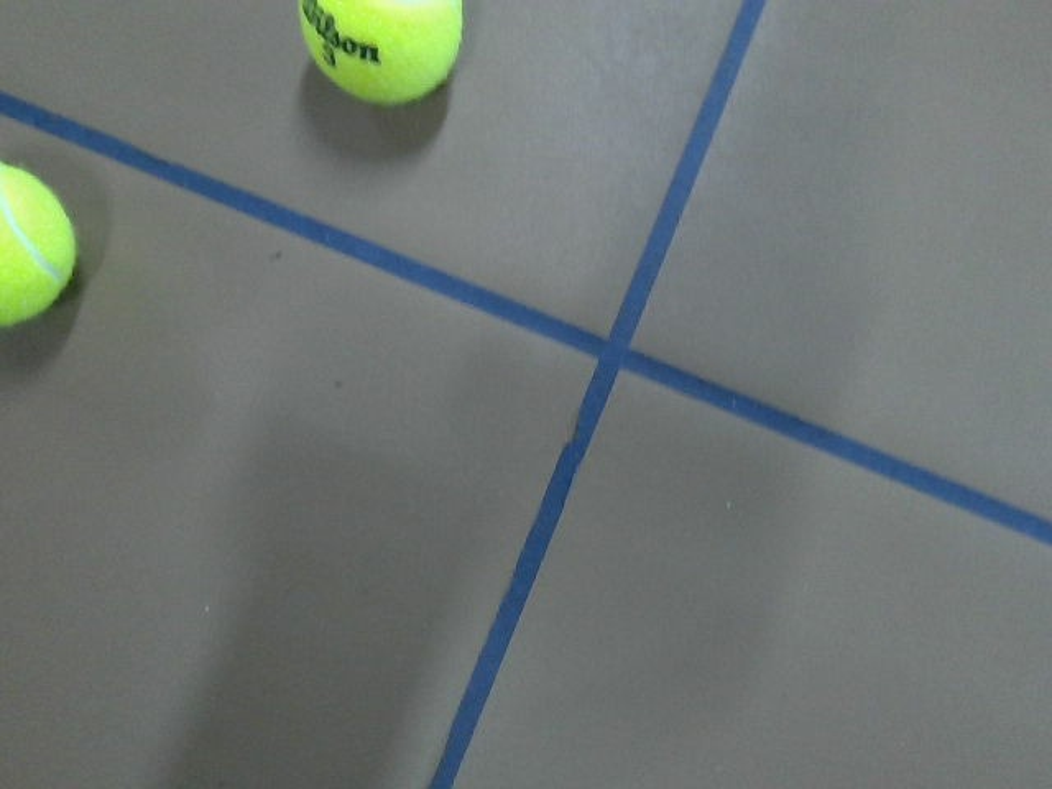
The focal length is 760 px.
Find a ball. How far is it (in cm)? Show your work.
Pixel: (388, 50)
Endpoints: (311, 52), (457, 52)
Size in pixels = 457 - 311 = 146 px
Physical size ≈ 6.0 cm
Distance = focal length · physical size / size in pixels = 760 · 6.0 / 146 = 31.2 cm
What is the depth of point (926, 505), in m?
0.340
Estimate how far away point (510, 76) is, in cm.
35.4
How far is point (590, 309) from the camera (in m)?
0.347
